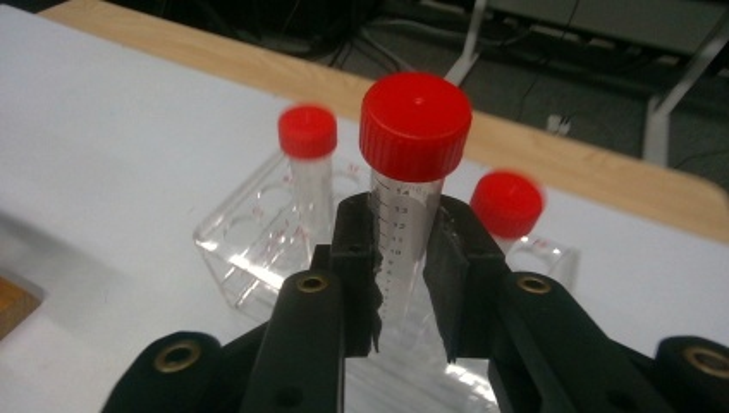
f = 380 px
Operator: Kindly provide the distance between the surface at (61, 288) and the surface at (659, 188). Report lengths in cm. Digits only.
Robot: 45.5
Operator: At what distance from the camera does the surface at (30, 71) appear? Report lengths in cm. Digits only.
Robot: 36.8
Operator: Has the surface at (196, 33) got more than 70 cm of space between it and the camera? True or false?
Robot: false
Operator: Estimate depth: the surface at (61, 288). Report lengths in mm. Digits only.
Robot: 223
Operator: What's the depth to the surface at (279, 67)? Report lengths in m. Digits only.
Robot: 0.427
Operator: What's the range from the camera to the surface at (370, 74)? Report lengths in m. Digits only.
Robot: 1.538
